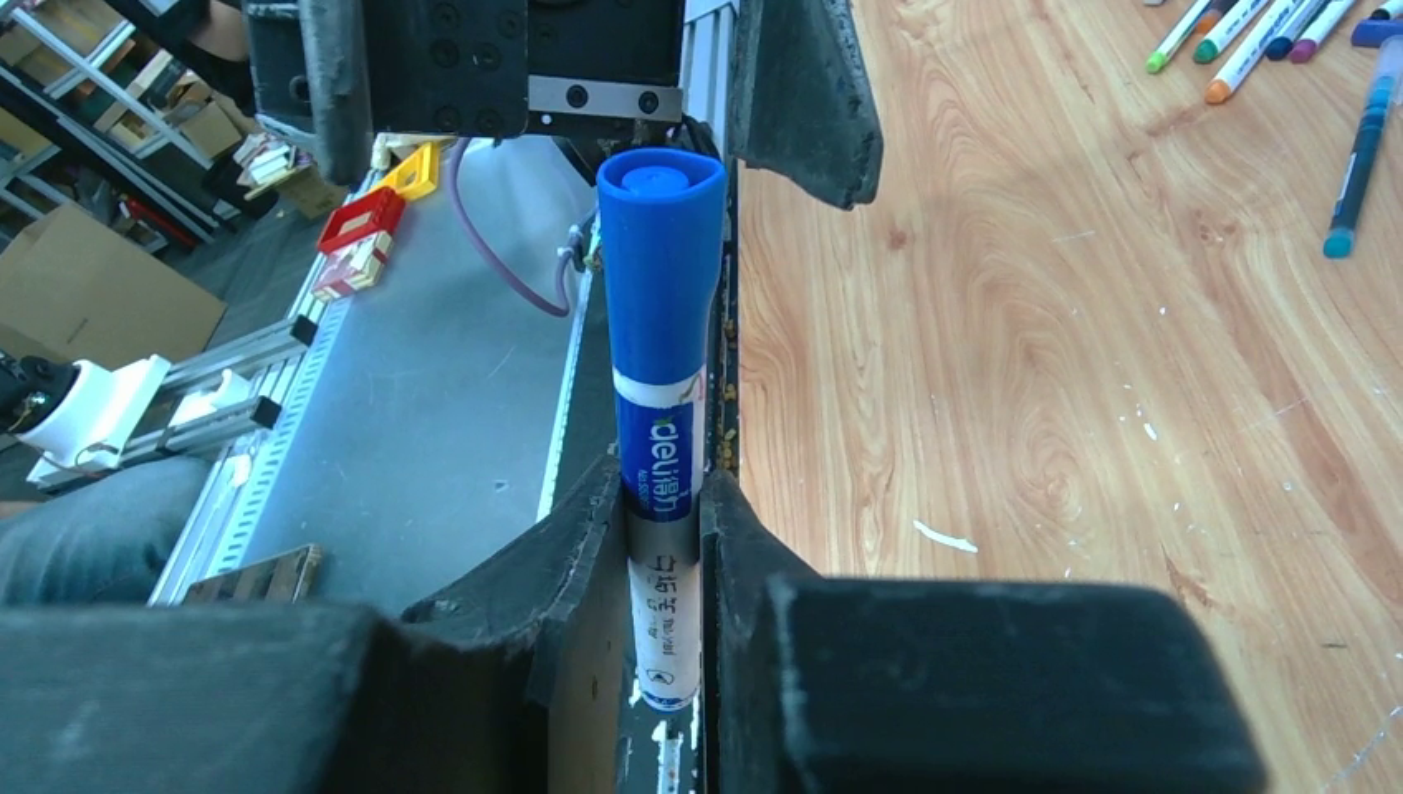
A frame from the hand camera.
The blue pen cap at (x=659, y=182) lies at roughly 9.1 cm from the camera.
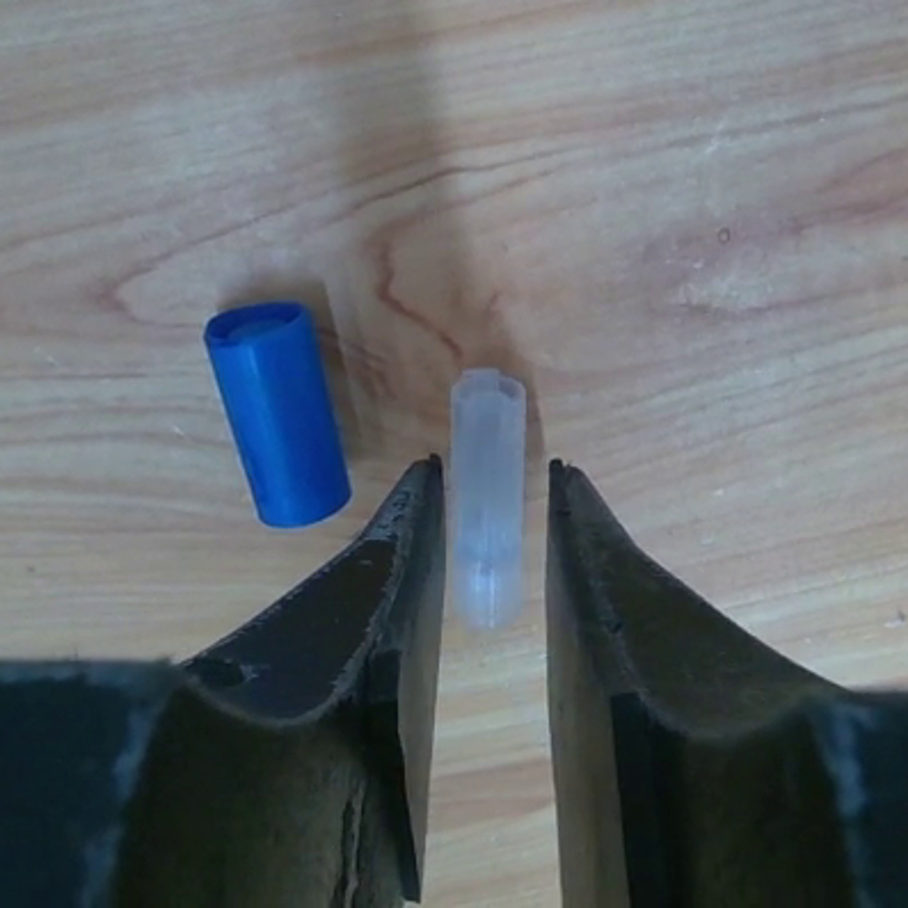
The small blue cap at (x=264, y=353) lies at roughly 13.7 cm from the camera.
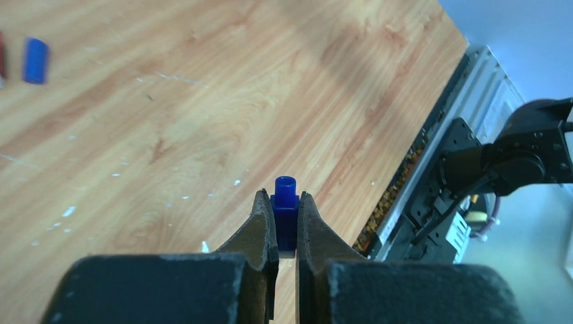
The dark blue pen cap at (x=36, y=54) lies at roughly 20.5 cm from the camera.
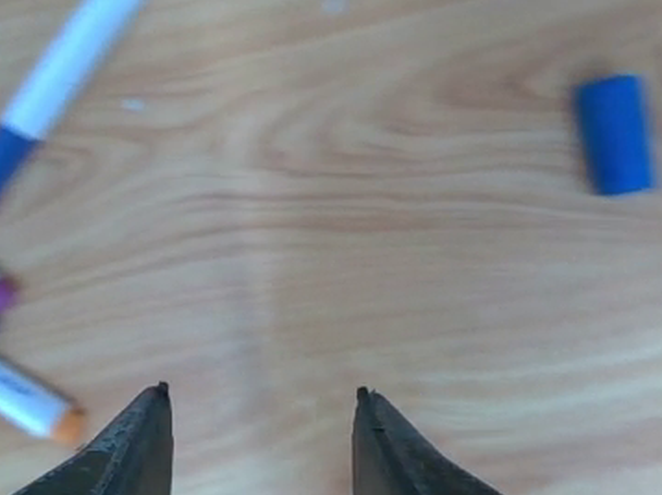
The blue cap at (x=607, y=98) lies at roughly 20.9 cm from the camera.
